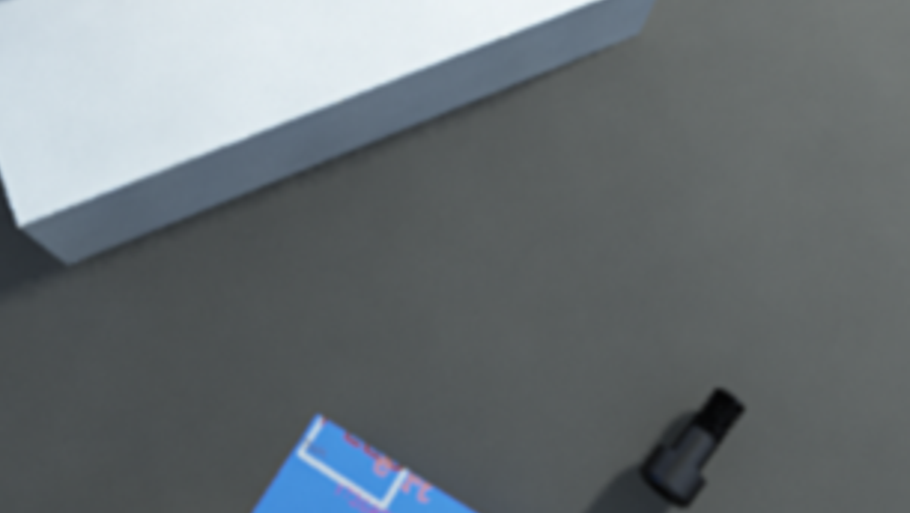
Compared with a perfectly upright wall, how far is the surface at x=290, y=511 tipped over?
78 degrees
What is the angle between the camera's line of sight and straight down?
16 degrees
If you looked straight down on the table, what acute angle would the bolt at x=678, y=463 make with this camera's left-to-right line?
49 degrees
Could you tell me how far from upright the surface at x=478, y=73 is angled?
0 degrees
